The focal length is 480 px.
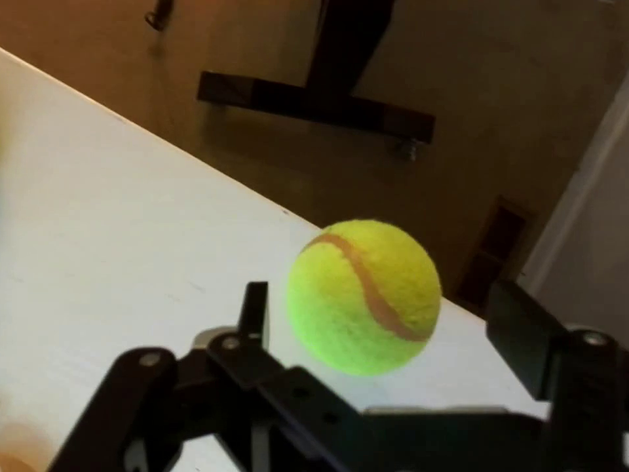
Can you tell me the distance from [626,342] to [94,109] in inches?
44.06

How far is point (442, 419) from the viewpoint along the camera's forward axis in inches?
3.77

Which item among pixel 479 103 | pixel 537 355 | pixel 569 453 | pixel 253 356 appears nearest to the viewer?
pixel 569 453

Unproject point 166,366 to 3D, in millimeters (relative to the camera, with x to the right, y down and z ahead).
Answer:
(-34, 29, 107)

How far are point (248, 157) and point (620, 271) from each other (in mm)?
959

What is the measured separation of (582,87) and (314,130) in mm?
824

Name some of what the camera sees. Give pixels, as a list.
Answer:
- ball [365, 298]

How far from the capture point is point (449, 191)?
1414mm

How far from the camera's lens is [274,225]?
247mm

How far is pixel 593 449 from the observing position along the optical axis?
0.08 m

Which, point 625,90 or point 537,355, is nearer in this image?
point 537,355

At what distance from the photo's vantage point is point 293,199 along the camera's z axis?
135.1 centimetres

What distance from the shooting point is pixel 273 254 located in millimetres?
247

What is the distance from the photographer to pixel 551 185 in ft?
4.80

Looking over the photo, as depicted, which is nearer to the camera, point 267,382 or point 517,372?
point 267,382

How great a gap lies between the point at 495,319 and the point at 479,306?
1.35m

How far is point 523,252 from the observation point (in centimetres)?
145.2

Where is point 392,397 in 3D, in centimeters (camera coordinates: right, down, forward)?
(4.0, 8.4, 25.1)
